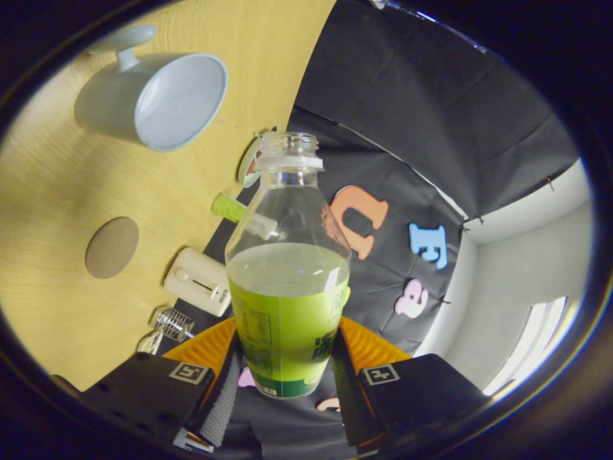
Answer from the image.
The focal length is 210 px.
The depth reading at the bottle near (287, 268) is 0.08 m.
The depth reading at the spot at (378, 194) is 0.94 m.
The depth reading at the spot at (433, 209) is 1.11 m.
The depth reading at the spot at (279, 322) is 0.08 m.
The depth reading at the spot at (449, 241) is 1.17 m.
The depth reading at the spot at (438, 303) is 1.10 m.
